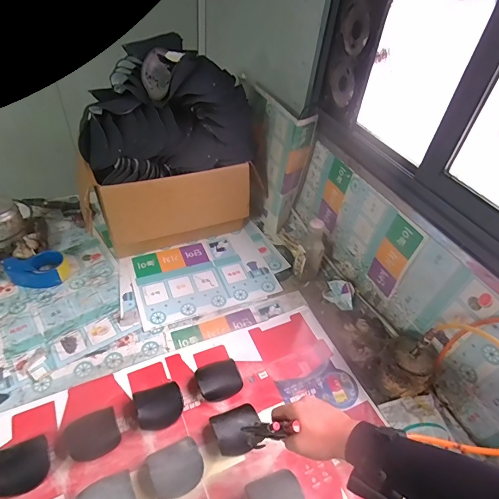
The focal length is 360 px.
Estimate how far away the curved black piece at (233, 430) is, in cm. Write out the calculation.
Opposite edges: (215, 439), (260, 421)
Real size ~ 9.5 cm
Size in pixels = sqrt((260 - 215)**2 + (439 - 421)**2) = 48 px
Distance from the camera = focal length * real size / size in pixels = 360 * 9.5 / 48 = 71.2 cm
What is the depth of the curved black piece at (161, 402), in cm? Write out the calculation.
Opposite edges: (136, 415), (183, 400)
Real size ~ 9.9 cm
Size in pixels = sqrt((183 - 136)**2 + (415 - 400)**2) = 49 px
Distance from the camera = focal length * real size / size in pixels = 360 * 9.9 / 49 = 72.7 cm
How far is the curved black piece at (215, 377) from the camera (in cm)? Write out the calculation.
Opposite edges: (198, 389), (239, 373)
Real size ~ 9.6 cm
Size in pixels = sqrt((239 - 198)**2 + (389 - 373)**2) = 44 px
Distance from the camera = focal length * real size / size in pixels = 360 * 9.6 / 44 = 78.5 cm
